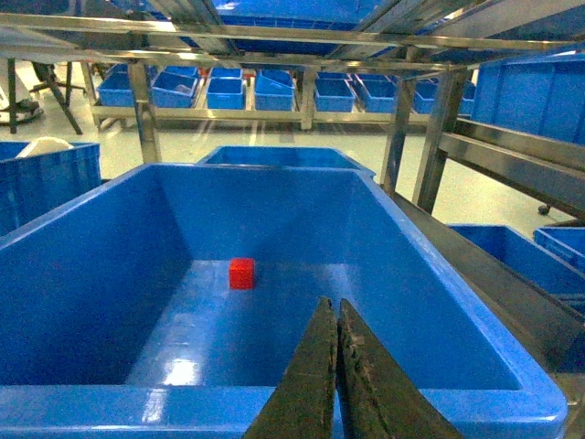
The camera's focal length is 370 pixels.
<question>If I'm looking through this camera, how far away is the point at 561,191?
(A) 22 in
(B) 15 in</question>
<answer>(A) 22 in</answer>
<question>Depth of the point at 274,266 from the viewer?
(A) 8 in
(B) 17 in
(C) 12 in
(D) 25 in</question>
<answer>(D) 25 in</answer>
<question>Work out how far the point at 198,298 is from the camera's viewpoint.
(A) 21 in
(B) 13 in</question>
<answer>(A) 21 in</answer>
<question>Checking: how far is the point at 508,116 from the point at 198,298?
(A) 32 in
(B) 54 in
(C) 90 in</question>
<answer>(A) 32 in</answer>
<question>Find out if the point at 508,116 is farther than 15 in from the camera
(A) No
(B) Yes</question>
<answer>(B) Yes</answer>
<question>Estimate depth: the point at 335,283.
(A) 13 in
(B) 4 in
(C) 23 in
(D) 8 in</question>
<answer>(C) 23 in</answer>
